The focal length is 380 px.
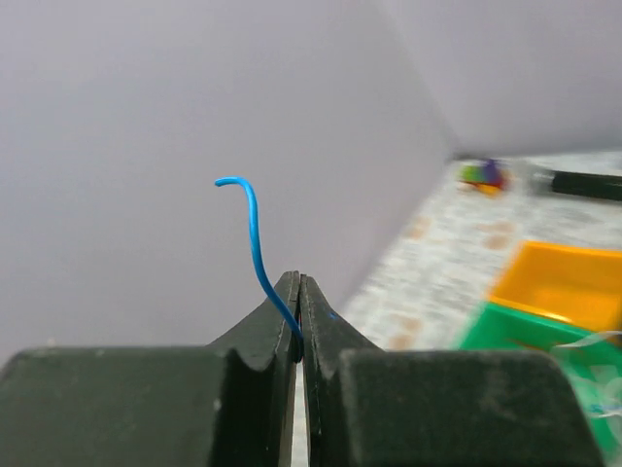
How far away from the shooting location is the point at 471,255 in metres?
0.733

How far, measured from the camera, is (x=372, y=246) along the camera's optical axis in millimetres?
896

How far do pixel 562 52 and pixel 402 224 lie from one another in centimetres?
45.4

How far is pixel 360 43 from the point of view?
822mm

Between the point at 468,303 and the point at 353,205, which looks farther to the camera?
the point at 353,205

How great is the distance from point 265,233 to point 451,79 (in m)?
0.552

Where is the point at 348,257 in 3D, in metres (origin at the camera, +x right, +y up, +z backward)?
(0.102, -0.046, -0.864)

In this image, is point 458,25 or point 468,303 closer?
point 468,303

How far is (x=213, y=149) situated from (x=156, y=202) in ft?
0.456

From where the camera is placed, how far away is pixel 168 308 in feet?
2.225

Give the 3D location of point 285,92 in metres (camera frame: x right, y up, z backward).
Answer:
(-0.036, 0.284, -0.750)

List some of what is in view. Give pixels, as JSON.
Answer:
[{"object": "blue cable", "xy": [255, 236]}]

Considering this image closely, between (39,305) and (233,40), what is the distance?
1.807 ft

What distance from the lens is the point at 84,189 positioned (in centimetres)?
59.6

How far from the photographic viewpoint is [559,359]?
50.2 cm

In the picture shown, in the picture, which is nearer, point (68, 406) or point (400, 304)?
point (68, 406)

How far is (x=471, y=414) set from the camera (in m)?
0.031

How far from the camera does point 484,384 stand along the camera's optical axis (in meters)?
0.032
